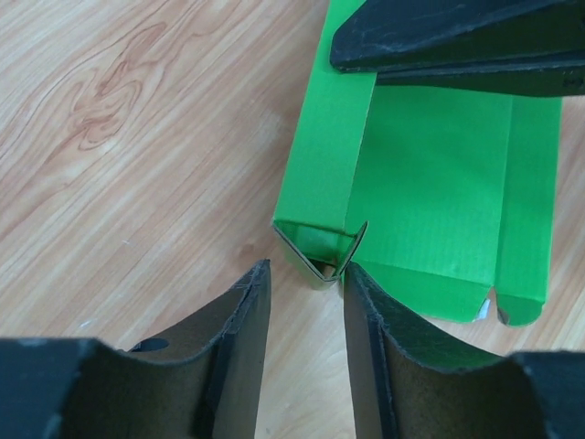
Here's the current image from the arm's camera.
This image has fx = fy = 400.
> How far off is the point at [109, 284] from the point at [69, 222] (centimetres)?
Roughly 3.7 centimeters
> How far off is the point at [462, 273] from the point at [74, 126] (centimetres)?
Roughly 20.9 centimeters
> How far off is the point at [365, 393] from the point at [508, 349] (centimetres)?
Roughly 14.2 centimeters
> The point at [433, 273] is how far from the camera (centimetres)?
Roughly 19.2 centimeters
> Relative to the camera, is the point at [365, 393] nearer than the point at [508, 349]? Answer yes or no.
Yes
> Could you estimate how far the point at [69, 222] is from the camera (centimetres)?
Roughly 19.6 centimeters
